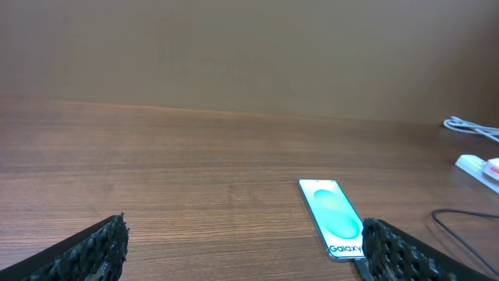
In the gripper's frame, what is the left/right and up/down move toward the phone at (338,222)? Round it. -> right 12 cm, down 18 cm
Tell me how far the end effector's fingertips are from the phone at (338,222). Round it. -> 29 cm
